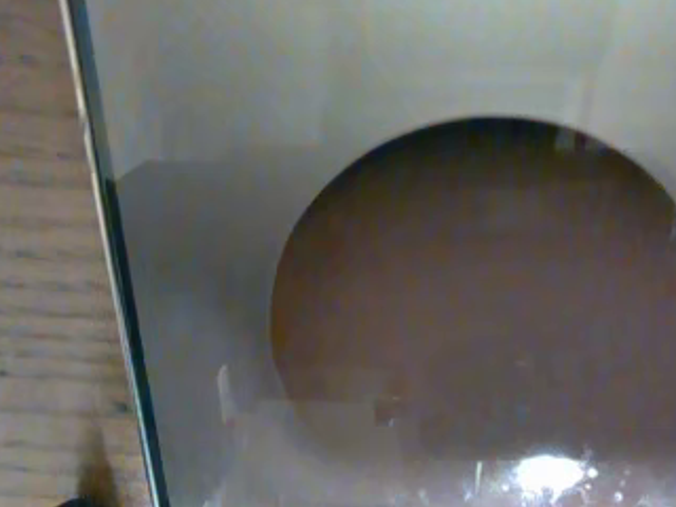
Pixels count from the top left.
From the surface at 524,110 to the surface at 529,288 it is 2.0 centimeters.
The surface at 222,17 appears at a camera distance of 7.2 centimeters.
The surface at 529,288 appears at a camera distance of 7.7 centimeters.
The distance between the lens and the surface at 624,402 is 8.0 centimeters.
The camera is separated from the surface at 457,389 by 8.3 centimeters.
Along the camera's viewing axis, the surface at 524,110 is 7.0 centimeters out.
